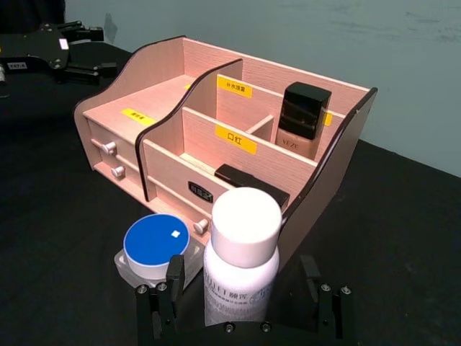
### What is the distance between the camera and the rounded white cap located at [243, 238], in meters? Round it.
0.13

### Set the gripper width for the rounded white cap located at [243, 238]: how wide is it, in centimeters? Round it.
3

